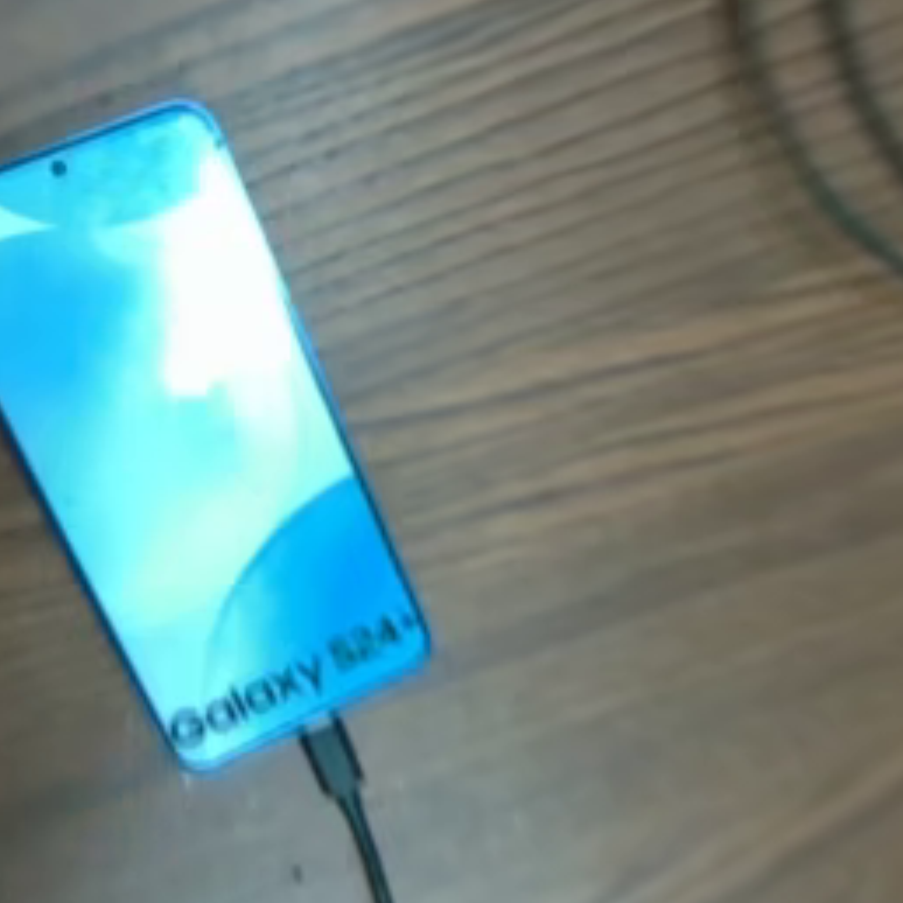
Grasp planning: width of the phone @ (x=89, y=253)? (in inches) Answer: 3 inches.
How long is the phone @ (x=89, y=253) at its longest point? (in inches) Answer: 6 inches.
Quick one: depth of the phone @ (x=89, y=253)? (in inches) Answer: 11 inches.
